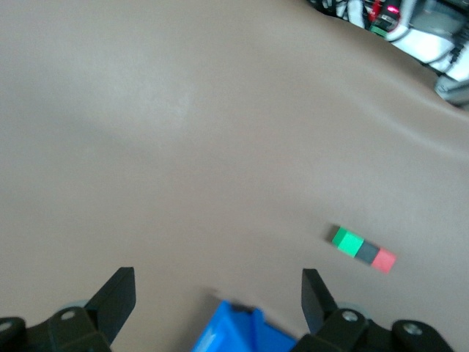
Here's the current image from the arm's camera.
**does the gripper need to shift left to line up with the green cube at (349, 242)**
no

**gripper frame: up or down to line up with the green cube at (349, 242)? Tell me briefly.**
Move down.

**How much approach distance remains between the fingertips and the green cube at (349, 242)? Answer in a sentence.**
The fingertips would come level with the green cube at (349, 242) after a forward move of 327 millimeters.

